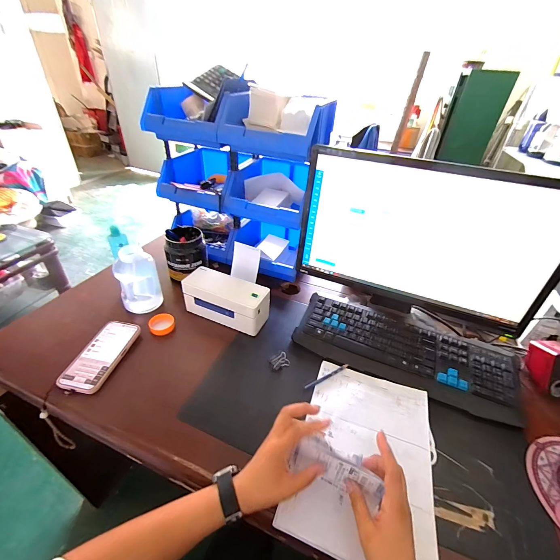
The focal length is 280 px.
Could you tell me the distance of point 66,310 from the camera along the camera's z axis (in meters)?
0.725

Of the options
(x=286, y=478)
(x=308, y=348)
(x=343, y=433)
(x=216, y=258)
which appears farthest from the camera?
(x=216, y=258)

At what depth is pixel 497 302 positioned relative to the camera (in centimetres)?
60.2

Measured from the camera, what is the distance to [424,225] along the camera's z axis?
0.634m

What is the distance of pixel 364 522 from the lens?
0.346 metres

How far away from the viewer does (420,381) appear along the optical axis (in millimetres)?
577

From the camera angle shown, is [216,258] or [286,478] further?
[216,258]

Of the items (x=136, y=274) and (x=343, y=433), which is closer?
(x=343, y=433)

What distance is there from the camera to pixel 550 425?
531 mm

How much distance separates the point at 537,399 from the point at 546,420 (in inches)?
1.58

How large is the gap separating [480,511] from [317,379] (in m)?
0.308

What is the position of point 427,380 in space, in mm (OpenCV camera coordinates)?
(302, 205, 578)

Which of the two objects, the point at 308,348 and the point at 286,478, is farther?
the point at 308,348

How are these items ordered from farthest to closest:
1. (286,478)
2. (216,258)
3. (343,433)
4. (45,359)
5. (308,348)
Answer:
(216,258) → (45,359) → (308,348) → (343,433) → (286,478)

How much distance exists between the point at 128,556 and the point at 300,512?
8.57 inches

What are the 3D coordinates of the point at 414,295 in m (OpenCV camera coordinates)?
(0.324, 0.038, 0.682)

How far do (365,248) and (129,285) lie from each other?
22.52 inches

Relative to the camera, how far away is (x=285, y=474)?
1.197ft

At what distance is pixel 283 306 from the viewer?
2.507 ft

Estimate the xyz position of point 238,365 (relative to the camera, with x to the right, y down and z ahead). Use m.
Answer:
(-0.085, 0.173, 0.575)

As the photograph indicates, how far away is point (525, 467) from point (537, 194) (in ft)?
1.574

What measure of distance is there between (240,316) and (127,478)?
0.940 meters

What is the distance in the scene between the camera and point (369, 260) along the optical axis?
681 mm
